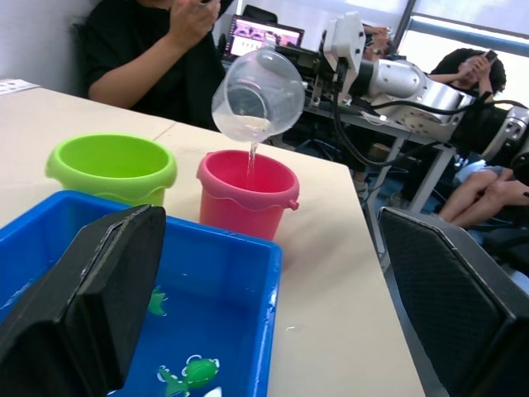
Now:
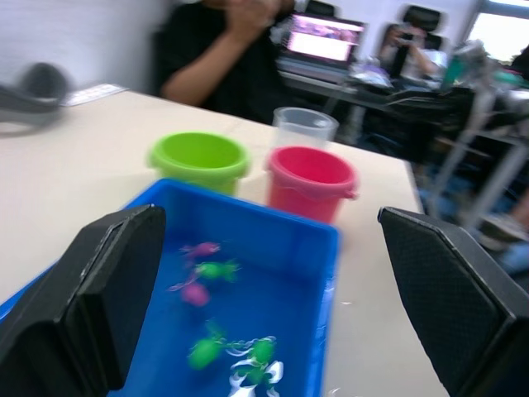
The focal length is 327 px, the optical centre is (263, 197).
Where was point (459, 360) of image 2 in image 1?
on the gripper
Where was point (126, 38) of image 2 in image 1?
[39, 28]
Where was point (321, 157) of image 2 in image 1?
[261, 162]
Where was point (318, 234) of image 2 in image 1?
[257, 252]
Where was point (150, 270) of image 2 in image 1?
on the gripper
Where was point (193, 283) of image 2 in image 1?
hidden
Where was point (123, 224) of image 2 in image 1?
on the gripper
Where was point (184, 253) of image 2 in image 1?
hidden
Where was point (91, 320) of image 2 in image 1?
on the gripper
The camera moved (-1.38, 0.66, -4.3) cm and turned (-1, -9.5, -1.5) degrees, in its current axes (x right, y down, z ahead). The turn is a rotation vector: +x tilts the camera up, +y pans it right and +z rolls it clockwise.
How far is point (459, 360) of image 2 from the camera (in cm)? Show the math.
In image 1: it moves with the camera, so can't triangulate
Estimated depth: about 6.3 cm
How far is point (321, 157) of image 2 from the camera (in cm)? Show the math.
In image 1: (261, 162)
Lens distortion: small
Corrected for the turn = (261, 162) rotated by (1, 9.5, 1.5) degrees = (317, 156)
Parallax in x = 317 - 321 = -4 px, too small to triangulate
Estimated depth: about 43.2 cm
